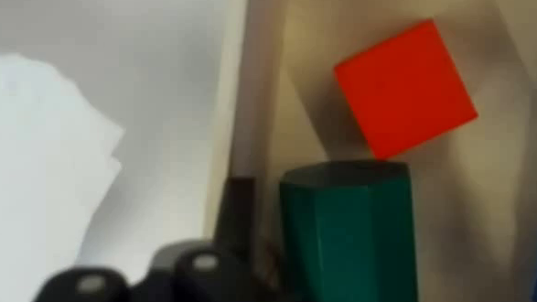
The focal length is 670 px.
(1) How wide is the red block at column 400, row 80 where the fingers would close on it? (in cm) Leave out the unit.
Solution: 3.1
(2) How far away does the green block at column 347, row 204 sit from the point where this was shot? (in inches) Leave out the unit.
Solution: 7.1
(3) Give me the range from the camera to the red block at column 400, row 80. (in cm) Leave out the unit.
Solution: 19.3
